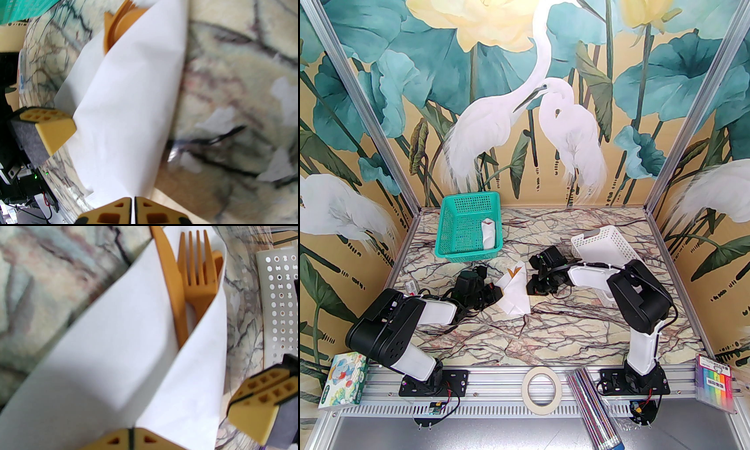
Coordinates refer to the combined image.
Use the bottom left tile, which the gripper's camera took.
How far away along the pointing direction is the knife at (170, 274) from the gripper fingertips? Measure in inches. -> Still 2 inches.
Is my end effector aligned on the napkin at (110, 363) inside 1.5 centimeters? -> no
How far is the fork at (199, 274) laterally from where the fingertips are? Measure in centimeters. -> Probably 5 centimeters to the right.
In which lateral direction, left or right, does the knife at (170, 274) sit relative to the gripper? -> Right.
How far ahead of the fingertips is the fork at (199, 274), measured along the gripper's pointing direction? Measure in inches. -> 2 inches or so.
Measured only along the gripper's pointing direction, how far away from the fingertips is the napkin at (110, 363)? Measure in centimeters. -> 1 centimeter from the fingertips.
